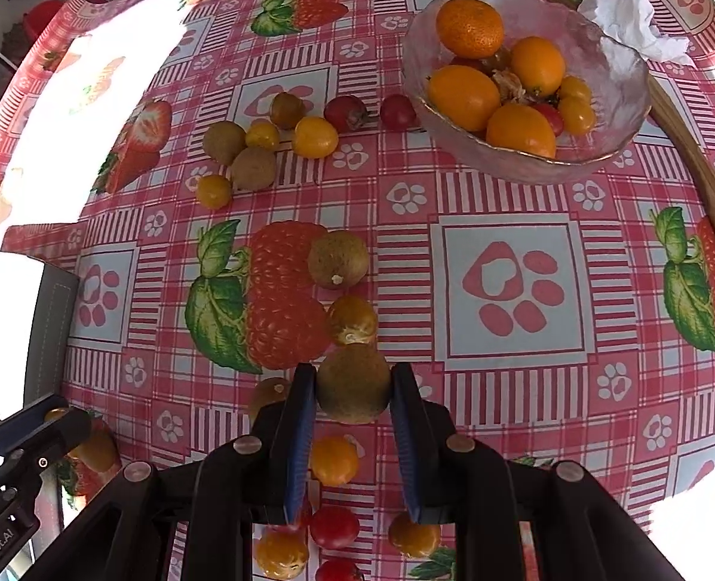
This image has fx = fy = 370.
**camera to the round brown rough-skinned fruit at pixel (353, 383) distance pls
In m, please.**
Approximately 0.107 m.

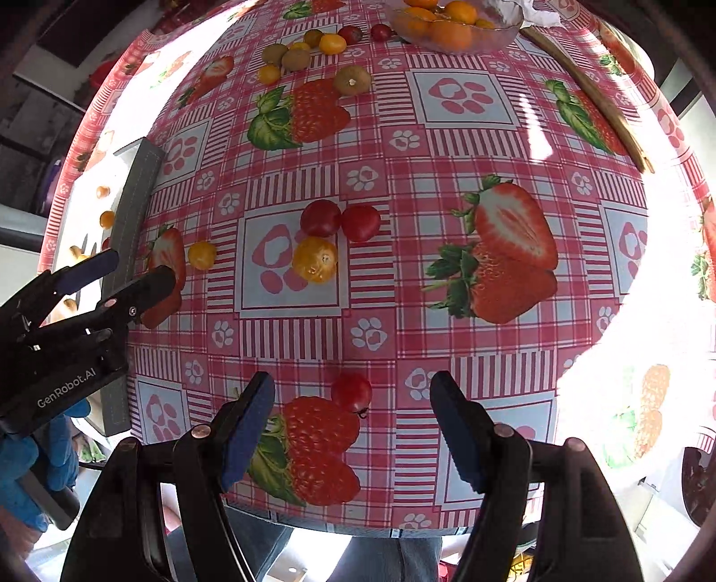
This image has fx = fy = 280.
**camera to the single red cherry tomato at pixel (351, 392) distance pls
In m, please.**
Approximately 0.133 m.

